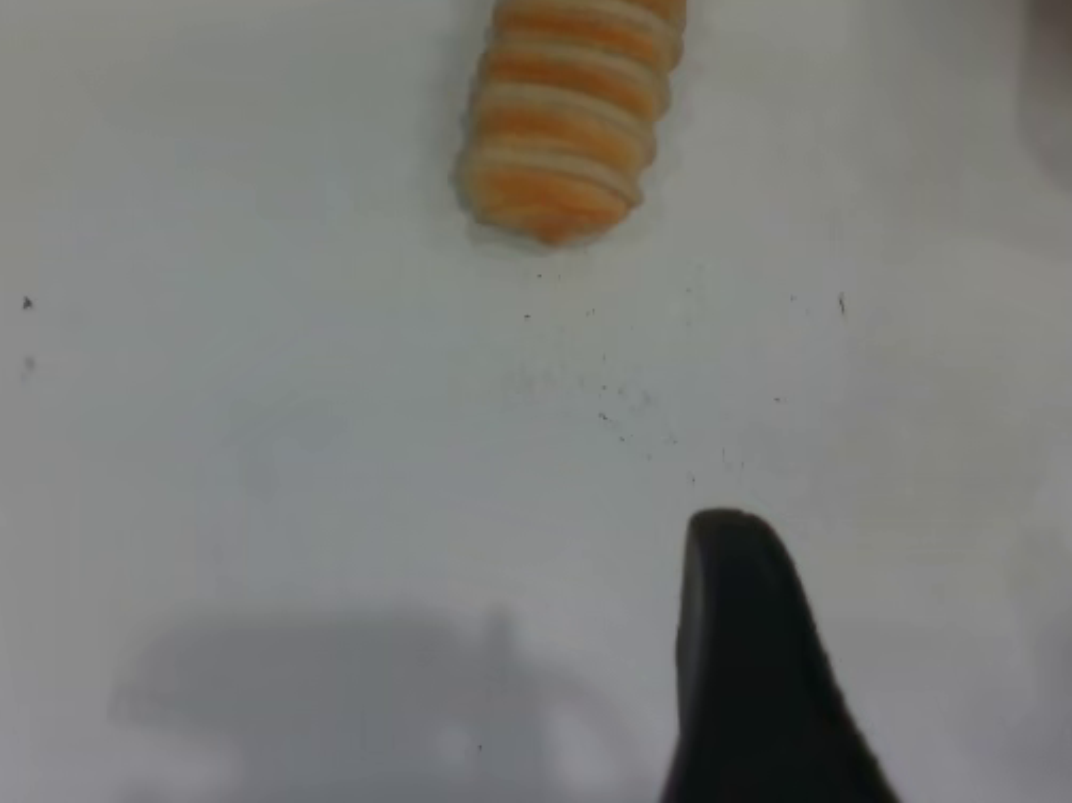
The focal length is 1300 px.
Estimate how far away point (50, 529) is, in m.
0.415
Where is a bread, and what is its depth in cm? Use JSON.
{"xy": [587, 37], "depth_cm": 42.6}
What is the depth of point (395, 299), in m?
0.439
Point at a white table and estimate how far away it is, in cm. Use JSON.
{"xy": [192, 420], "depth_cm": 42.5}
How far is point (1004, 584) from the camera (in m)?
0.426
